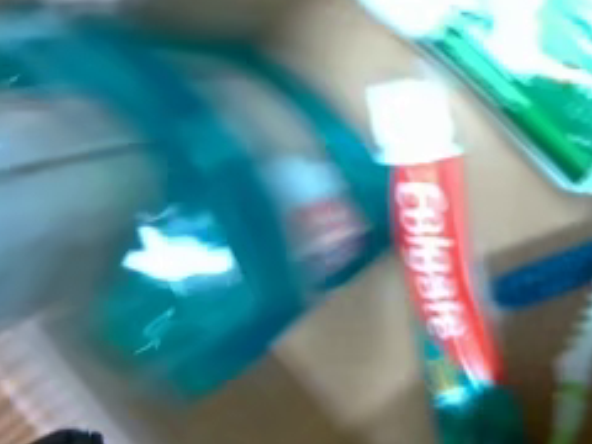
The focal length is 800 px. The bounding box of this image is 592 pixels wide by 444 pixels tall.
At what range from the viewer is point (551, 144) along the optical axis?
0.714 ft

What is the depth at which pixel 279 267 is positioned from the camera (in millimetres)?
142

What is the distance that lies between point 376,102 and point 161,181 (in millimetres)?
133

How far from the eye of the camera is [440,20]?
0.23 metres

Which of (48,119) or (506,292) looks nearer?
(48,119)

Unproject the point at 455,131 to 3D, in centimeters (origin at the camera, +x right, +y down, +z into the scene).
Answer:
(5.0, -2.8, 24.9)

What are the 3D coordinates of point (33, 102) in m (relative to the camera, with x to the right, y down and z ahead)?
(-0.037, -0.017, 0.127)

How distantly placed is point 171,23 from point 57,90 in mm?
68

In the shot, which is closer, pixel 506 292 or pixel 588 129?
pixel 588 129

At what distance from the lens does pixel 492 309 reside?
9.90 inches

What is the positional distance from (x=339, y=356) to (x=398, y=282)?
32 mm

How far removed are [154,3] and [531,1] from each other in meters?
0.10

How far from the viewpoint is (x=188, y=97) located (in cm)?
15.0

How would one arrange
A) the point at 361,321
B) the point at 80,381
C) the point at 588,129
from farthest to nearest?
the point at 361,321 > the point at 588,129 > the point at 80,381

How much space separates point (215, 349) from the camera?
0.452ft

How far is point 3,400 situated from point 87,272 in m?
0.21

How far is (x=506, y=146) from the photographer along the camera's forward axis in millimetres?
245

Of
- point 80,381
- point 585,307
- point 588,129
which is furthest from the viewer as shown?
point 585,307

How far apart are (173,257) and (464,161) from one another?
0.14 metres

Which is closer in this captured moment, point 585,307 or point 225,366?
point 225,366

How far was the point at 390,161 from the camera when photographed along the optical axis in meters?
0.25

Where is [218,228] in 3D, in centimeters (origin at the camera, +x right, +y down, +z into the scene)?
(-1.2, 0.1, 13.5)

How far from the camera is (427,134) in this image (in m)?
0.25
